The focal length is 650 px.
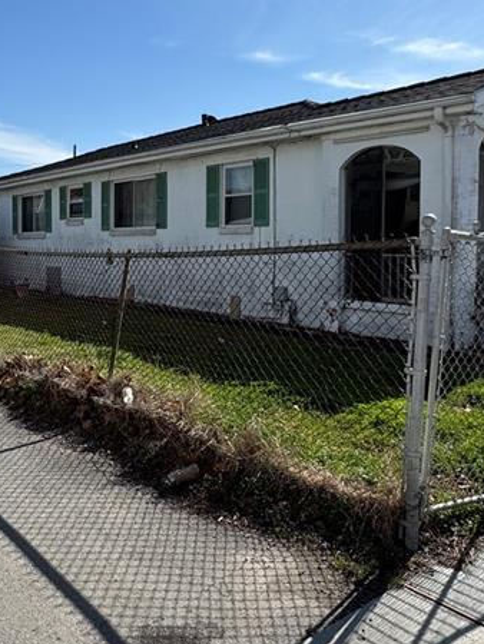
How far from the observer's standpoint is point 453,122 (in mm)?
8279

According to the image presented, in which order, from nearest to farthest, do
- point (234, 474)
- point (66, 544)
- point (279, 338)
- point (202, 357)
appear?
point (66, 544) → point (234, 474) → point (202, 357) → point (279, 338)

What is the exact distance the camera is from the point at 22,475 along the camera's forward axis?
4.28 metres

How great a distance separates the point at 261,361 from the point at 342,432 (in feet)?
8.81

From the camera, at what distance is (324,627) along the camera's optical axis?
110 inches

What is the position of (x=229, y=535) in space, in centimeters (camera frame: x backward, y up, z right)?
(-356, -111, -7)

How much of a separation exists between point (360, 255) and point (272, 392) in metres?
4.98

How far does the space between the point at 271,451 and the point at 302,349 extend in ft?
14.7

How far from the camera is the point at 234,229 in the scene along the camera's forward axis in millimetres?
11303

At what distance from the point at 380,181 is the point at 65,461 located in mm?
7421

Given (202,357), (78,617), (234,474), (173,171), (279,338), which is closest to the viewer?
(78,617)

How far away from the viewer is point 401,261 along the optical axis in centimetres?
1057

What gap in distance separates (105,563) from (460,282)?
6.77m

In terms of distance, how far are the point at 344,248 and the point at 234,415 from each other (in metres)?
1.91

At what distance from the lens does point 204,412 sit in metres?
4.77

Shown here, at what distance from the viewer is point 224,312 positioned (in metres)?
11.4

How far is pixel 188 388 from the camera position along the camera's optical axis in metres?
5.81

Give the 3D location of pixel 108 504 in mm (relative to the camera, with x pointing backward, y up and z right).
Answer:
(-3892, -1066, -794)

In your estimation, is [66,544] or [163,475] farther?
[163,475]

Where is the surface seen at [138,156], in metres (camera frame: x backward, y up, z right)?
(-12.60, 3.29, -2.06)

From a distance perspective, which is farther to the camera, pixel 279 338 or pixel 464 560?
pixel 279 338

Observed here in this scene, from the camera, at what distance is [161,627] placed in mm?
2727
